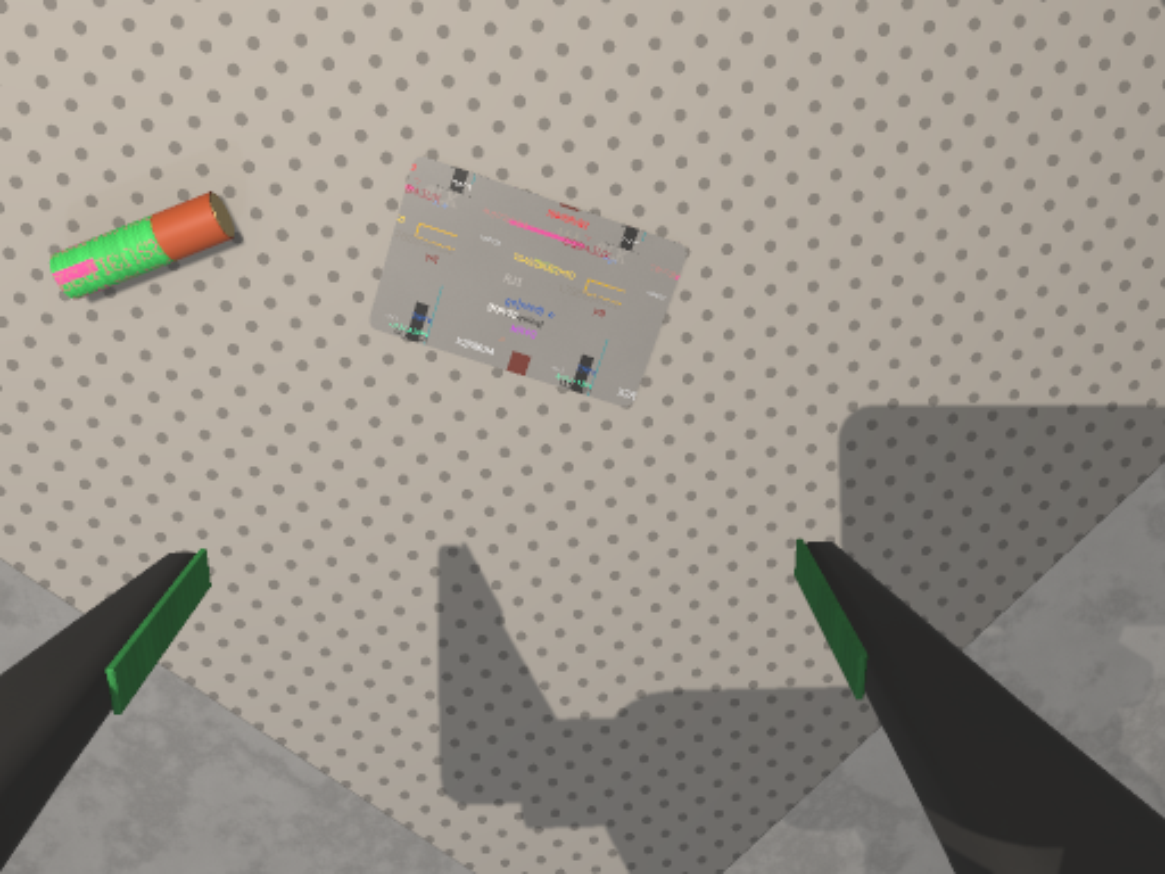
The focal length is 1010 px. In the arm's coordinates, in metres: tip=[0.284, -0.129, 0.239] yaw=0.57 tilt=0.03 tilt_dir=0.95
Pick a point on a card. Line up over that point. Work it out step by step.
Card: at (524, 283)
Going straight down, the gripper lands at: (512, 363)
Error right in the picture ≈ 0.005 m
Error up in the picture ≈ 0.026 m
Picture right, in the arm's axes = (cos(yaw), sin(yaw)) = (cos(0.57), sin(0.57)) = (0.842, 0.540)
Picture up, in the arm's axes = (-sin(yaw), cos(yaw)) = (-0.540, 0.842)
Move = error right × picture right + error up × picture up = 0.005 × (0.842, 0.540) + 0.026 × (-0.540, 0.842) = (-0.010, 0.025) m
Goal = tip + move = (0.284, -0.129) + (-0.010, 0.025) = (0.274, -0.104) m
Length of the move = √((-0.010)² + 0.025²) = 0.027 m
Lined up to begin with (within 0.02 m)? 0.027 ≥ 0.02, so no
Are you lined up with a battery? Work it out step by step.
Battery: at (142, 246)
Going straight down, the gripper lands at: (512, 363)
Error right in the picture ≈ -0.103 m
Error up in the picture ≈ 0.040 m
Picture right, in the arm's axes = (cos(yaw), sin(yaw)) = (cos(0.57), sin(0.57)) = (0.842, 0.540)
Picture up, in the arm's axes = (-sin(yaw), cos(yaw)) = (-0.540, 0.842)
Move = error right × picture right + error up × picture up = -0.103 × (0.842, 0.540) + 0.040 × (-0.540, 0.842) = (-0.108, -0.022) m
Goal = tip + move = (0.284, -0.129) + (-0.108, -0.022) = (0.176, -0.151) m
Length of the move = √((-0.108)² + (-0.022)²) = 0.110 m
Lined up (within 0.02 m)? 0.110 ≥ 0.02, so no
